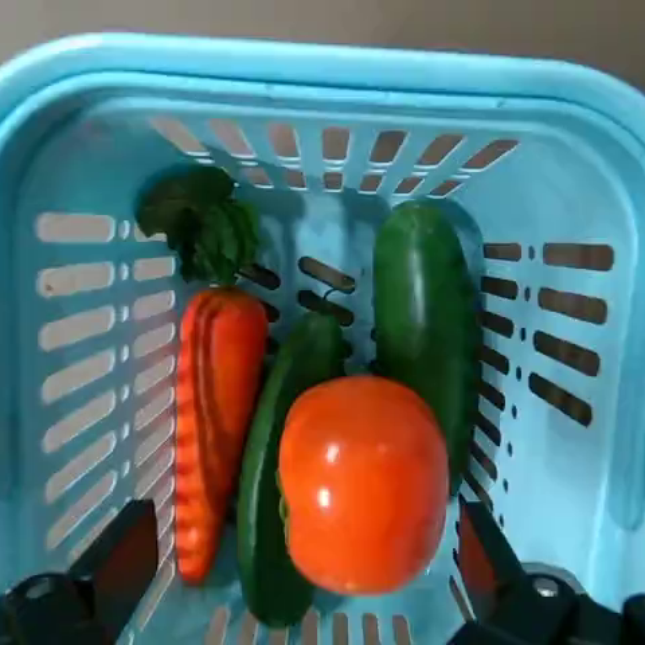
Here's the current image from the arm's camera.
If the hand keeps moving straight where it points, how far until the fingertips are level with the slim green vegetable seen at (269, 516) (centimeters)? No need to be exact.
About 10 centimeters along the axis.

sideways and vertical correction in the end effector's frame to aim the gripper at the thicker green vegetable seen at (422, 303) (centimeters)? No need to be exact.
The gripper should go 5 centimeters to the right and 5 centimeters up.

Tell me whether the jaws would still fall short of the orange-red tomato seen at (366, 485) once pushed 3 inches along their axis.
no

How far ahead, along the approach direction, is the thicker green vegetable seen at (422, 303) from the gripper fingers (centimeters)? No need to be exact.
Around 10 centimeters to go.

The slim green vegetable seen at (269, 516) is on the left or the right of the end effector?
Left, I think.

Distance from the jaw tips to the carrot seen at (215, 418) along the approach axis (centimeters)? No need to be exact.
The carrot seen at (215, 418): 10 centimeters.

